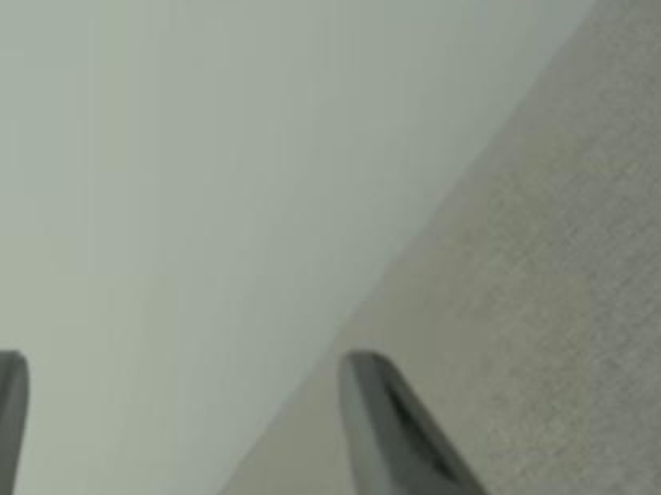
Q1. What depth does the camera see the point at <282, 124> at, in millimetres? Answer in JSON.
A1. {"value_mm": 623}

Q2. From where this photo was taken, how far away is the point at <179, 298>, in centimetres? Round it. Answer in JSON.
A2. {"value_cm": 69}

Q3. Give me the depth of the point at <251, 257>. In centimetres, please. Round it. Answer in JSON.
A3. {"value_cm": 68}

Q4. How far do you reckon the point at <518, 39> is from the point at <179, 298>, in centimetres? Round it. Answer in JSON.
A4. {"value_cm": 33}

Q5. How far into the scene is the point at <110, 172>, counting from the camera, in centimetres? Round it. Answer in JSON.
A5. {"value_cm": 63}

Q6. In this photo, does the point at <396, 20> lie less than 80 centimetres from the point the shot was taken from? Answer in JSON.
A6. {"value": true}

